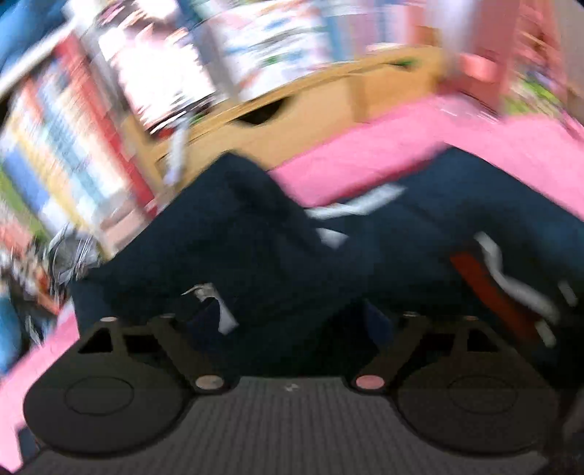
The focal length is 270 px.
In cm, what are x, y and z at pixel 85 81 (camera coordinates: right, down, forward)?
(-16.5, -12.4, 14.4)

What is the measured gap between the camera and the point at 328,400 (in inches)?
2.22

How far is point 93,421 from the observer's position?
0.128 ft

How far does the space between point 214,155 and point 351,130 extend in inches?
6.90

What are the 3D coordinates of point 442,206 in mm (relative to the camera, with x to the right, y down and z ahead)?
(116, -23, 186)

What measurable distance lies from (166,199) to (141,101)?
97 mm

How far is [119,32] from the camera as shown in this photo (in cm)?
16.5

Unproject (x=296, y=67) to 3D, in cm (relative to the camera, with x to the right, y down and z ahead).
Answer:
(0.5, -17.5, 24.4)

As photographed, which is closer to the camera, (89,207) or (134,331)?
(134,331)

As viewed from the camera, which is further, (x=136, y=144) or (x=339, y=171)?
(x=339, y=171)

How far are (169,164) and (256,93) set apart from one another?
0.104m

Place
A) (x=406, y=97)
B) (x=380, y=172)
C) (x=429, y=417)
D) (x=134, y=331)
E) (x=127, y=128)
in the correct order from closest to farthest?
(x=429, y=417) → (x=134, y=331) → (x=127, y=128) → (x=380, y=172) → (x=406, y=97)

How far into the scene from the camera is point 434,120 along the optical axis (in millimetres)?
324

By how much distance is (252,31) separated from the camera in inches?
7.90

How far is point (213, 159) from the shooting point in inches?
9.38

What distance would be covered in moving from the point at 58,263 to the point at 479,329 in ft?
1.116

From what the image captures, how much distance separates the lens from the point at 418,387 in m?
0.055

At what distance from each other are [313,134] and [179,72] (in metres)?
0.159

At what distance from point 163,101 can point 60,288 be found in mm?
223

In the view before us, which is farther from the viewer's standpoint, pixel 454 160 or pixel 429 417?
pixel 454 160

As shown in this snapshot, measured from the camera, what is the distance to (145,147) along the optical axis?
209mm

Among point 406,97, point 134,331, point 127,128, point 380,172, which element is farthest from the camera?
point 406,97

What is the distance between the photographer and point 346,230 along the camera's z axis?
18.8 cm
